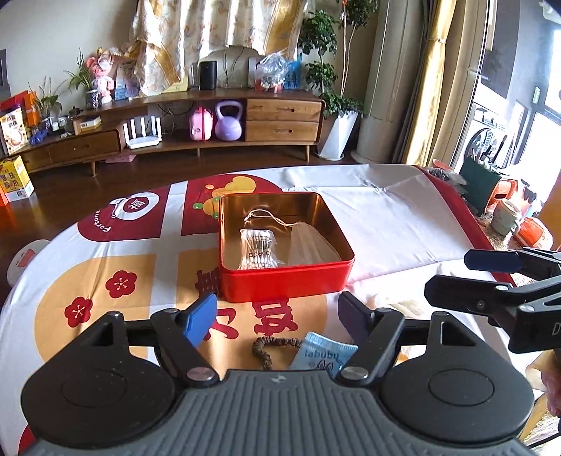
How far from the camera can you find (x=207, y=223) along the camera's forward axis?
48.2cm

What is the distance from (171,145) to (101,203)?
0.609 meters

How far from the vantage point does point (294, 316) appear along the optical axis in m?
0.345

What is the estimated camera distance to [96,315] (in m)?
0.300

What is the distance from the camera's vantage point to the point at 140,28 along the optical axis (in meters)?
1.096

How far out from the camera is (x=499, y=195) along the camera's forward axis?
57.1cm

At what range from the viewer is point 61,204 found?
1268mm

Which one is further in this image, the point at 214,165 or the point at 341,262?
the point at 214,165

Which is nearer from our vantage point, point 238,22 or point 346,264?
point 346,264

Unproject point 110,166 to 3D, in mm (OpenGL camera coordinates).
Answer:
(-1244, 501, -1621)

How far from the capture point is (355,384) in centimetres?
5.3

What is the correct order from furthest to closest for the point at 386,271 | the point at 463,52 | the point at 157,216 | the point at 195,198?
the point at 463,52, the point at 195,198, the point at 157,216, the point at 386,271

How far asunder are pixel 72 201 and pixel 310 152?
69.42 inches

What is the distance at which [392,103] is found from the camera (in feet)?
5.184

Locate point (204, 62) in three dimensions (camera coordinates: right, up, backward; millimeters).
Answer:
(-493, 1161, -1462)

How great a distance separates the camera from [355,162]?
1.976 meters

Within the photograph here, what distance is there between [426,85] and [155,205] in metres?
1.757

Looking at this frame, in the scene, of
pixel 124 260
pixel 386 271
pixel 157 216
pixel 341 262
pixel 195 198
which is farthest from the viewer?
pixel 195 198

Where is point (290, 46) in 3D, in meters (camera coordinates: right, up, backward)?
(0.088, 1.262, -1.441)

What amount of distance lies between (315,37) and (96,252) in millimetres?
1730

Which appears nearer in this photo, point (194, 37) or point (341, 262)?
point (341, 262)

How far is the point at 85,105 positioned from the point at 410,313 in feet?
7.103

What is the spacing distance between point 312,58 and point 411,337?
198.7 cm
